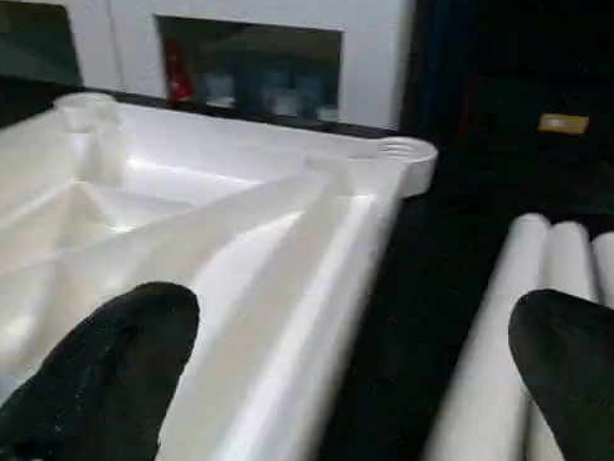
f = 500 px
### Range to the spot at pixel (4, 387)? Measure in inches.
8.8 in

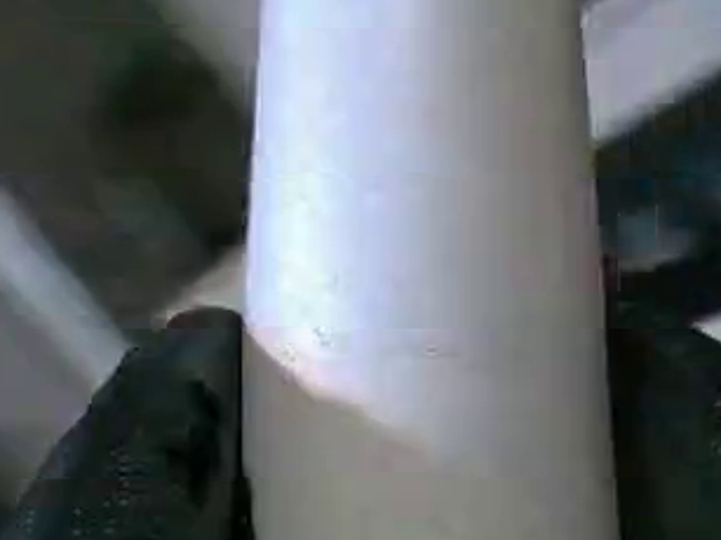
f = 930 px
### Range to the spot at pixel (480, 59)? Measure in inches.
3.7 in

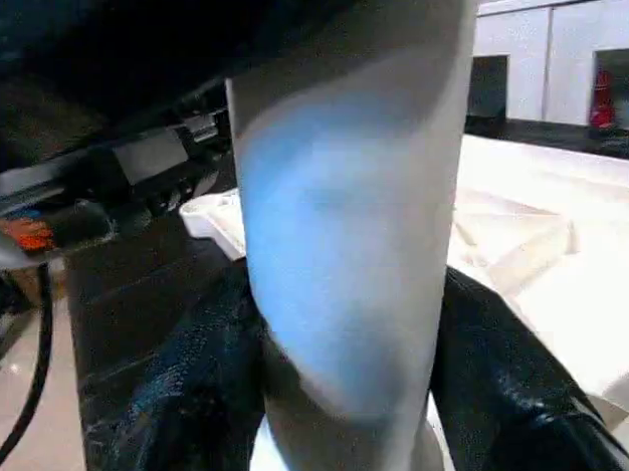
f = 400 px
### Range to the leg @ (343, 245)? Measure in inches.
2.7 in

